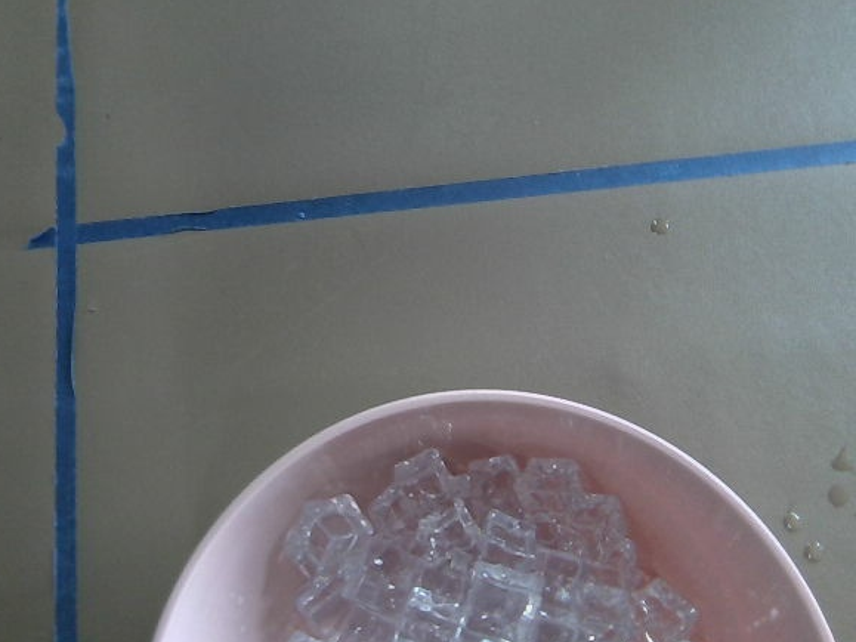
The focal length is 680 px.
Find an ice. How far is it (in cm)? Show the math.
Location: (331, 525)
Opposite edges: (294, 562), (355, 501)
Apparent span = √((355 − 294)² + (562 − 501)²) = 86 px
Physical span ≈ 3.2 cm
Distance = focal length × physical span / apparent span = 680 × 3.2 / 86 = 25.3 cm
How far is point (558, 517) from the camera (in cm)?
25.7
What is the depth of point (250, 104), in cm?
33.2
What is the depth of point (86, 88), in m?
0.340
